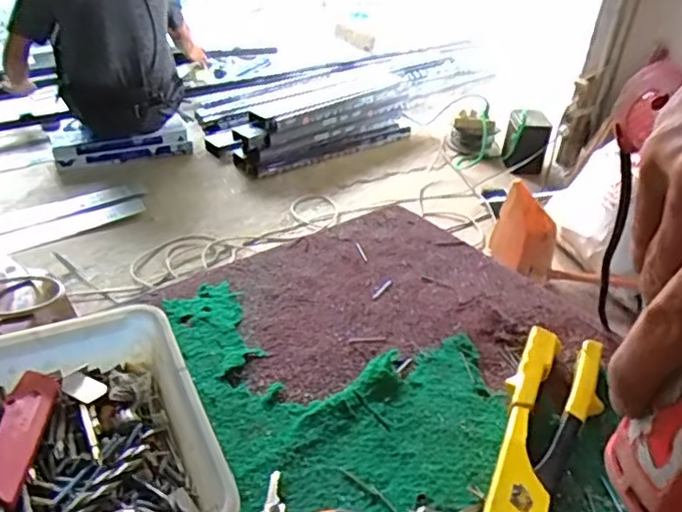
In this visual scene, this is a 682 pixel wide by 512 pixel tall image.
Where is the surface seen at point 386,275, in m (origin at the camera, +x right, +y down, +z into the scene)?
(0.046, 0.020, 0.666)

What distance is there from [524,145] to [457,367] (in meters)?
1.757

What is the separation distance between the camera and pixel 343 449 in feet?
1.566

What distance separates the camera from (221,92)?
2457mm

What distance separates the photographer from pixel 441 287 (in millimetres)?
654

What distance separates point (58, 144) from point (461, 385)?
6.268 feet

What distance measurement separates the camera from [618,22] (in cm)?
199.9

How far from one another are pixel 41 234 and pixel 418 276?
1.400m

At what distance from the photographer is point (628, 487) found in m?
0.254

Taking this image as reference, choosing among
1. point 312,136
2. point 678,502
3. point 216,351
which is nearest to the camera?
point 678,502

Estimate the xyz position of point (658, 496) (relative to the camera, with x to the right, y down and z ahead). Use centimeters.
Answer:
(11.7, 8.9, 23.8)

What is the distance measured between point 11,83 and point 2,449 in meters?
2.305

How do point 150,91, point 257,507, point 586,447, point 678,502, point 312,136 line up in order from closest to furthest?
point 678,502
point 257,507
point 586,447
point 150,91
point 312,136

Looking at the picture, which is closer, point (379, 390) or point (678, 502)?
point (678, 502)

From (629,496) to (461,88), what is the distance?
2739mm

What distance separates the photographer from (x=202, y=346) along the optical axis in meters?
0.556

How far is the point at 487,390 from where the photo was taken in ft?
1.761

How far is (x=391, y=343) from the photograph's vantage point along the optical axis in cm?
58.1

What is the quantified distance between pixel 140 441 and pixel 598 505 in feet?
1.062

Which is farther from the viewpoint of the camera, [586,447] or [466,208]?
[466,208]

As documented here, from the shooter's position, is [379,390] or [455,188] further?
[455,188]

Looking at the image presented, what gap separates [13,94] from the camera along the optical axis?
2320 mm

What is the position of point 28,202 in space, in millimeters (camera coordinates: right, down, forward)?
(-913, -155, 1880)
